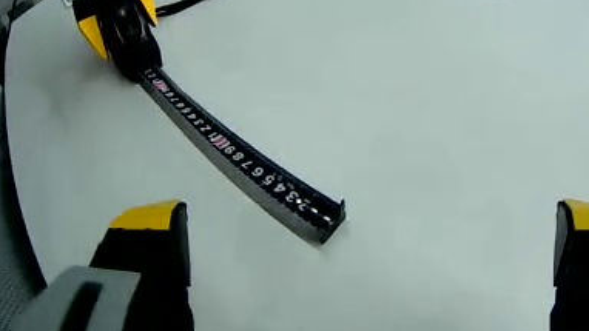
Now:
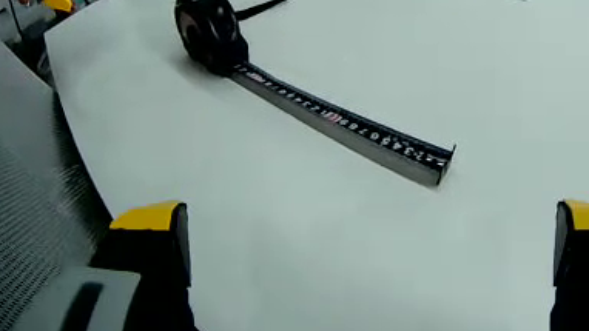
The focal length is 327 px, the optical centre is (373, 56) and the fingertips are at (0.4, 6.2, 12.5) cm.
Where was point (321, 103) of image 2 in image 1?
[214, 123]
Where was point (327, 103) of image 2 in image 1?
[219, 124]
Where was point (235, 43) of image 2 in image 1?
[145, 45]
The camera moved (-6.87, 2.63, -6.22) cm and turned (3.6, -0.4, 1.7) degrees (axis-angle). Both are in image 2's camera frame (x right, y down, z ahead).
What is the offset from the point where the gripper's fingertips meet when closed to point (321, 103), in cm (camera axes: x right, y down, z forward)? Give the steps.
Same point in image 1: (214, 123)
Lens distortion: too large to triangulate
Estimated depth ≈ 27.8 cm
Right of the camera ≈ -4.5 cm
Down from the camera ≈ 4.2 cm
From the fingertips = (right, down, depth) − fingertips = (-4.5, 4.2, 27.8) − (0.4, 6.2, 12.5) = (-4.9, -2.0, 15.3) cm
Is that point where the fingertips would close? no
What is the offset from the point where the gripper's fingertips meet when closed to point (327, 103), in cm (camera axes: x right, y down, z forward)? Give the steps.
Same point in image 1: (219, 124)
Lens distortion: too large to triangulate
Estimated depth ≈ 27.8 cm
Right of the camera = (x − centre x) × depth / focal length = (327 − 373) × 27.8 / 327 = -3.9 cm
Down from the camera = (y − centre y) × depth / focal length = (103 − 56) × 27.8 / 327 = 4.0 cm
From the fingertips = (right, down, depth) − fingertips = (-3.9, 4.0, 27.8) − (0.4, 6.2, 12.5) = (-4.3, -2.2, 15.3) cm
Is that point where the fingertips would close? no
